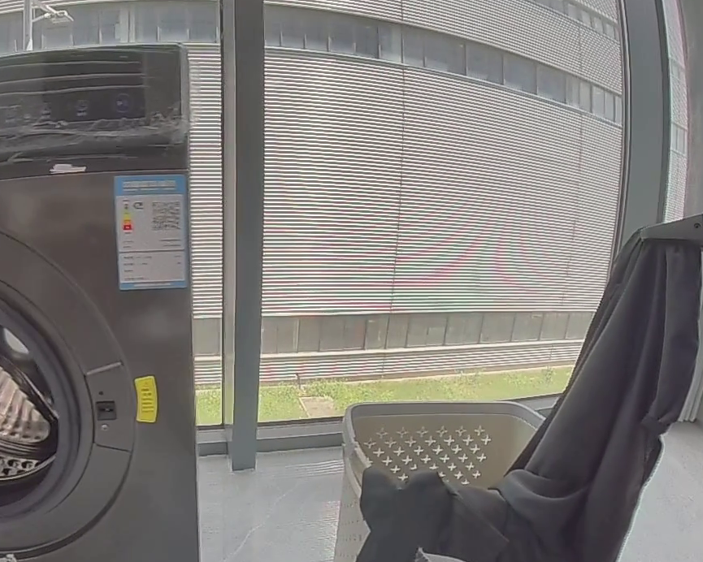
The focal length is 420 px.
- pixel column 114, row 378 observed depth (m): 0.378
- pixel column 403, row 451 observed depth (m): 0.773
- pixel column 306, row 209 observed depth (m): 1.103
